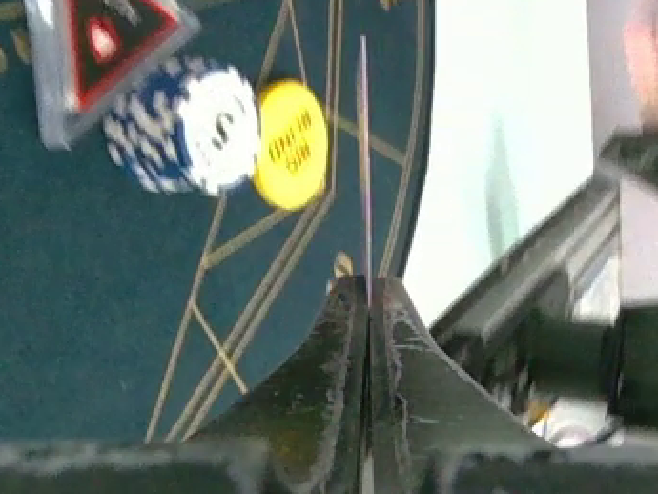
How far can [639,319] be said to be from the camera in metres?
0.541

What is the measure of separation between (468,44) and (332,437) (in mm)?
460

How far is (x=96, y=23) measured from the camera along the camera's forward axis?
0.244 meters

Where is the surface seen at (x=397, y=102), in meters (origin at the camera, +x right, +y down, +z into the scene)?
(0.036, -0.076, 0.422)

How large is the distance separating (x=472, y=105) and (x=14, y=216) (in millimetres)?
341

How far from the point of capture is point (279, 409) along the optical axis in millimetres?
87

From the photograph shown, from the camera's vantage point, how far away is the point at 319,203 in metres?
0.368

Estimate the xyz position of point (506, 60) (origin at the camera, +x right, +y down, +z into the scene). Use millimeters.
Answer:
(126, -132, 564)

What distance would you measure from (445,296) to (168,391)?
0.240 m

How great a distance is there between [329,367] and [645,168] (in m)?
0.187

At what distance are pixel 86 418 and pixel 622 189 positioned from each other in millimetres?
705

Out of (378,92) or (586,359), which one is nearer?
(378,92)

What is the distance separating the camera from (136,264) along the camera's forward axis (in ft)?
0.916

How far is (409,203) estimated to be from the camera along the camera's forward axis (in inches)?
17.34

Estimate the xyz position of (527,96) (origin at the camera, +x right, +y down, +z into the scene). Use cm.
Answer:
(15.0, -11.4, 60.4)

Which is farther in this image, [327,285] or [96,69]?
[327,285]

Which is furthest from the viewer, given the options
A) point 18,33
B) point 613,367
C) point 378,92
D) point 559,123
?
point 559,123

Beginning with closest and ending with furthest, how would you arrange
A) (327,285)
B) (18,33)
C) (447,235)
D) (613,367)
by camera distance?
(18,33), (327,285), (447,235), (613,367)

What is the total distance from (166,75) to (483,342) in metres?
0.344

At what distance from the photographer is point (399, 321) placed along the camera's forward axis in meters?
0.116

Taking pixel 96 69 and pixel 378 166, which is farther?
pixel 378 166

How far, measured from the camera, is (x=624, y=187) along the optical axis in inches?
33.31

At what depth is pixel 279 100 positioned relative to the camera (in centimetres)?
33.0
